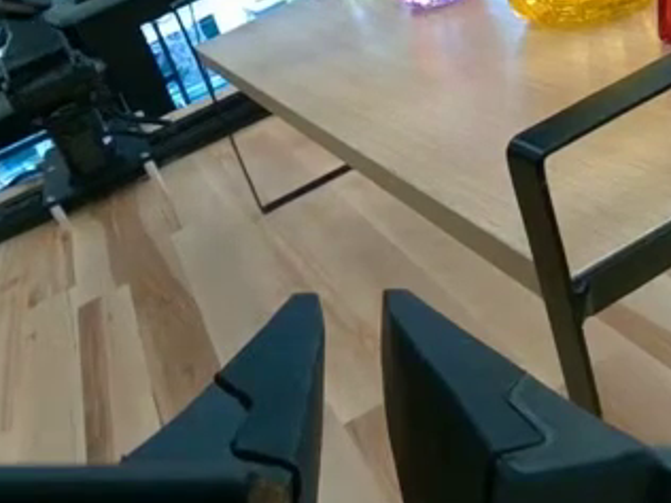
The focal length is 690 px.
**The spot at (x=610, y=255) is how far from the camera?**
Roughly 15.6 centimetres.

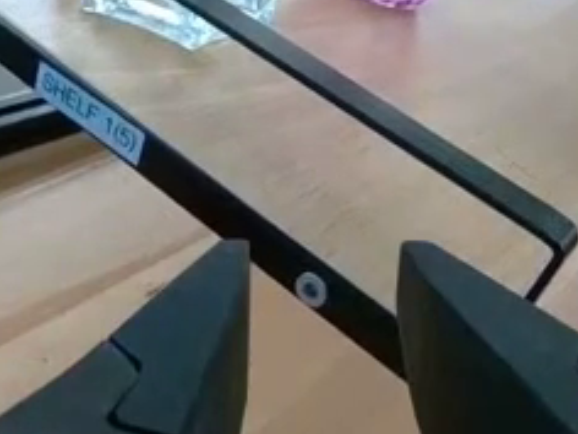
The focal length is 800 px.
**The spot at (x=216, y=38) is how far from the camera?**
Roughly 22.0 centimetres.

